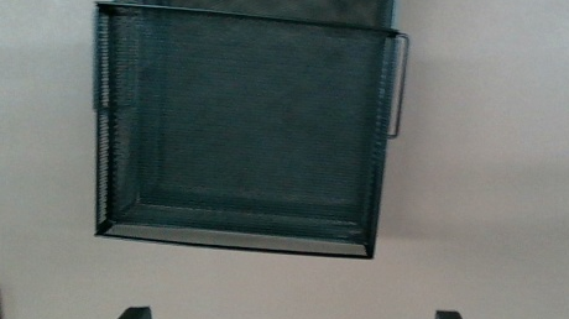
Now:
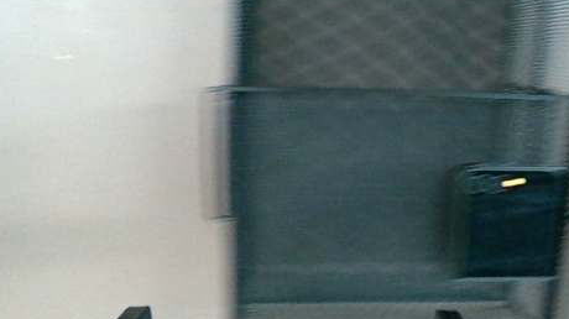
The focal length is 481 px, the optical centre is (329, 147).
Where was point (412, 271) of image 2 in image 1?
[295, 197]
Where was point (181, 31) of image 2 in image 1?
out of view
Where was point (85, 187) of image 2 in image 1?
[28, 106]
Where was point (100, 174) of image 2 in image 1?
[40, 96]
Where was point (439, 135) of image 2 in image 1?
[318, 79]
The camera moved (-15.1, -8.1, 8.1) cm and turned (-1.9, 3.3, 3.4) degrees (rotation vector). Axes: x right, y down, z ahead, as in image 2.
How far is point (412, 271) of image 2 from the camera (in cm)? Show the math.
Match in image 1: (295, 197)
Lens distortion: small
With the camera's turn undone = (295, 197) rotated by (1.9, -3.3, -3.4) degrees = (270, 184)
Parallax in x = 270 − 412 = -142 px
Pixels from centre = 270 − 329 = -59 px
Depth = (focal length × move right − pixels from centre × move ahead) ÷ parallax = (481 × (-15.1) − (-59) × 8.1) ÷ (-142) = (-7263.1 − (-477.9)) ÷ (-142) = -6785.2 ÷ (-142) = 47.8 cm
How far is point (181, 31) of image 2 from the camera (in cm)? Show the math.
Match in image 1: out of view, so can't triangulate
Estimated depth ≈ 41.8 cm
